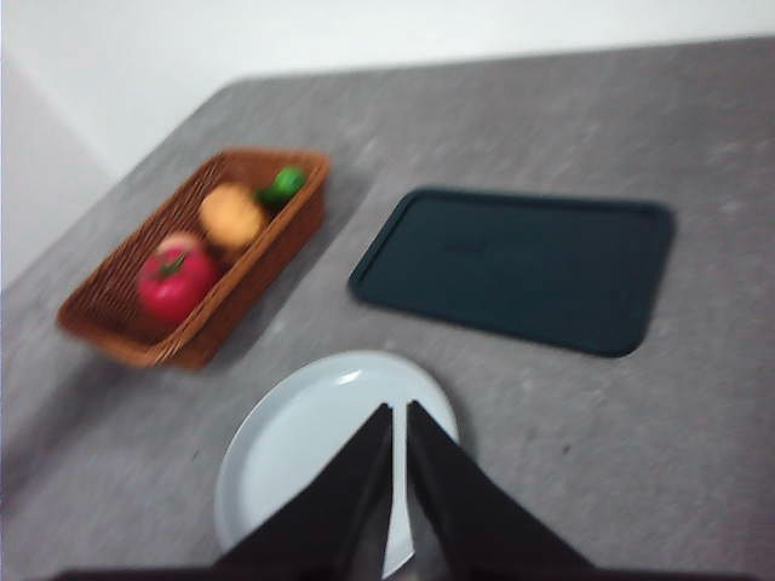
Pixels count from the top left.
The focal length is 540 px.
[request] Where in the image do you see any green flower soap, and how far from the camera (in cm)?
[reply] I don't see the green flower soap anywhere in the frame.
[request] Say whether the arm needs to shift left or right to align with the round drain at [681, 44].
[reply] I don't see the round drain anywhere in the frame.
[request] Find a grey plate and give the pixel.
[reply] [302, 455]
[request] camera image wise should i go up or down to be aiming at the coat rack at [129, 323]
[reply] I can't see the coat rack here.
